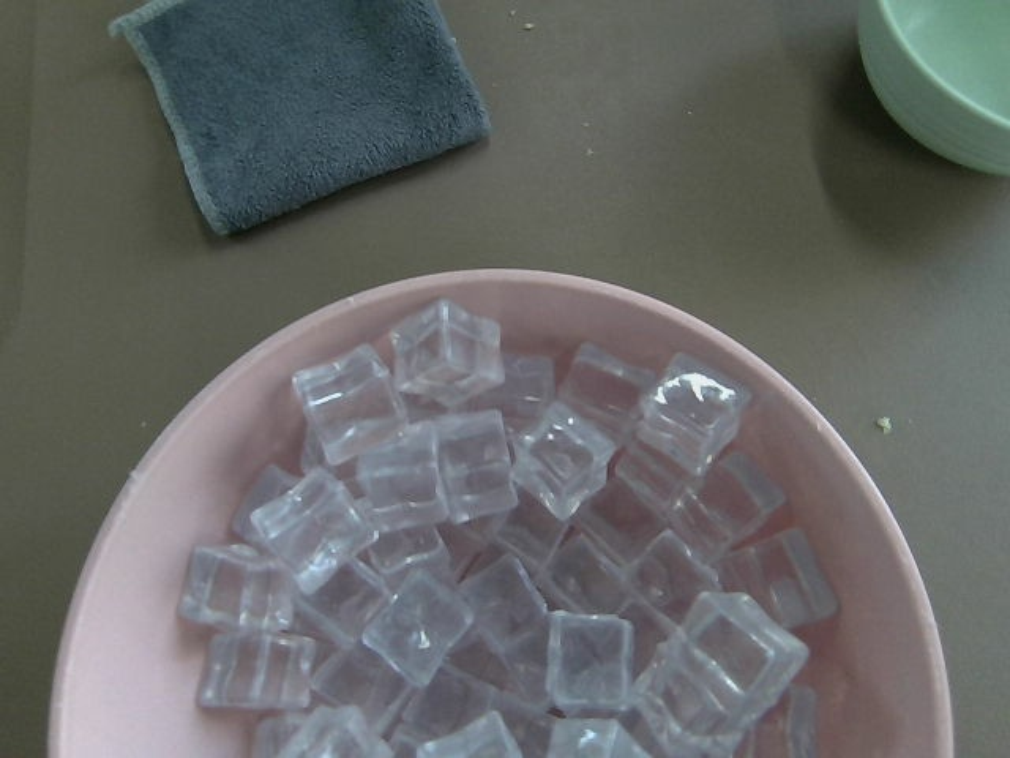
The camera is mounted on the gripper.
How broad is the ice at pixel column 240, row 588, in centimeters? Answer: 2.8 centimeters
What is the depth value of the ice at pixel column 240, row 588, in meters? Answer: 0.197 meters
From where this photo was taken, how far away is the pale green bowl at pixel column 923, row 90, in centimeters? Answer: 25.0 centimeters
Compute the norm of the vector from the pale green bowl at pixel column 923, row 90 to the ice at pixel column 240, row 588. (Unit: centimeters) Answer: 27.1 centimeters
